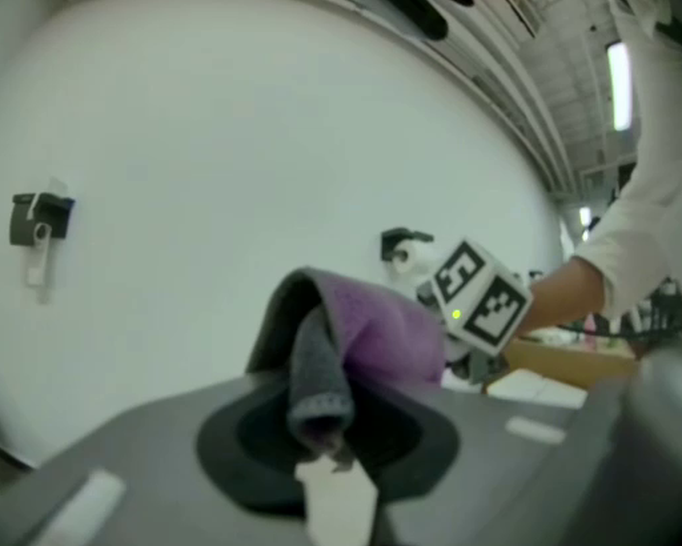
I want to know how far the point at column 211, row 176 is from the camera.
Approximately 42.4cm
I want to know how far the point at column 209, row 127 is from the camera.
Approximately 41.3cm
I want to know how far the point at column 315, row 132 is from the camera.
Approximately 56.2cm
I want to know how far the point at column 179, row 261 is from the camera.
Approximately 39.2cm
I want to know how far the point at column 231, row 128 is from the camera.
Approximately 44.2cm
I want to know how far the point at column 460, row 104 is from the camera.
Approximately 106.9cm
